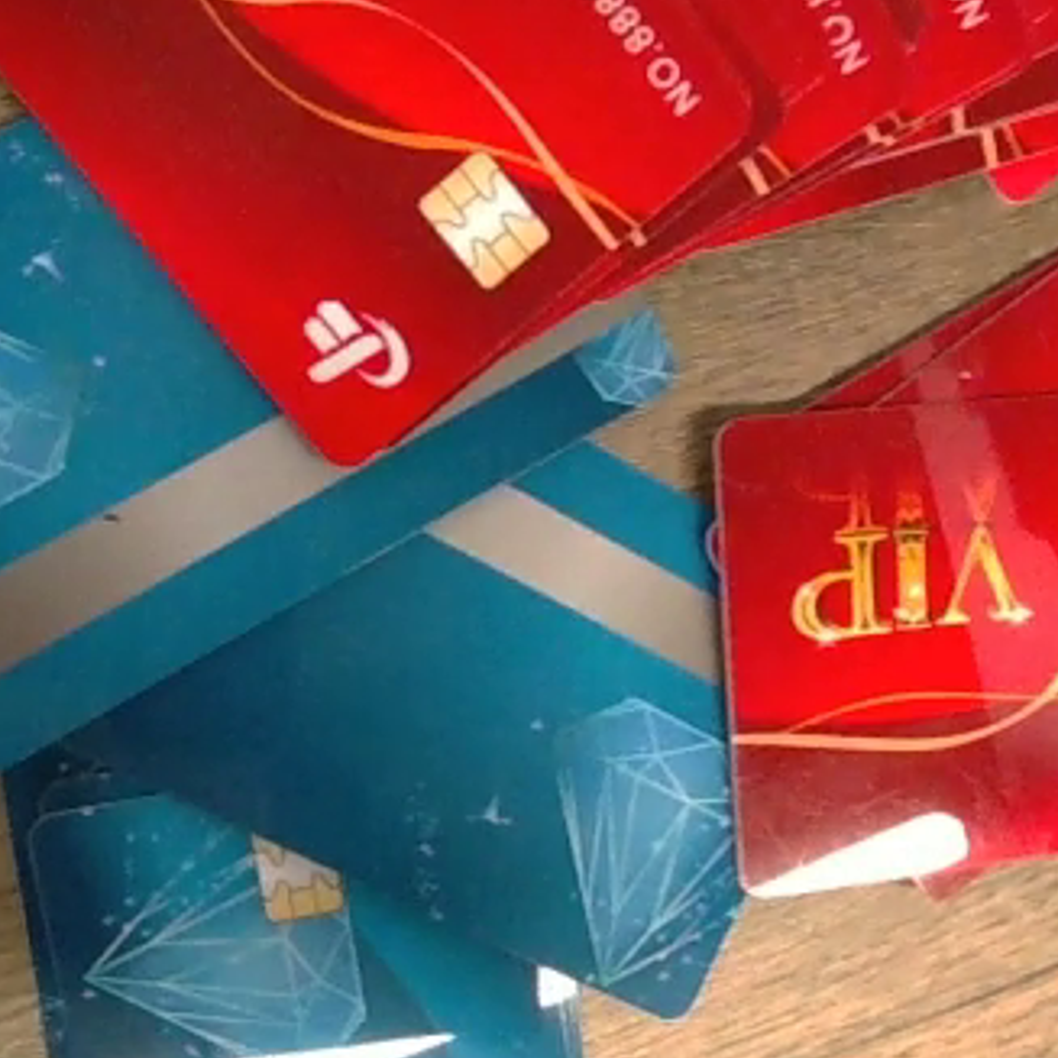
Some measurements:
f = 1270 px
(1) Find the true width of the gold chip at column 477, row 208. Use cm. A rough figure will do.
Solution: about 1 centimetre
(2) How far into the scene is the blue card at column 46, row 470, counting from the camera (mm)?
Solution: about 126 millimetres
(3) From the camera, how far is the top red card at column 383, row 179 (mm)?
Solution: about 123 millimetres
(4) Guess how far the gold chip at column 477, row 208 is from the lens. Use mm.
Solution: about 124 millimetres
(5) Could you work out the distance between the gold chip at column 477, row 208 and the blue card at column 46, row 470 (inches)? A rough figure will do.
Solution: about 2 inches
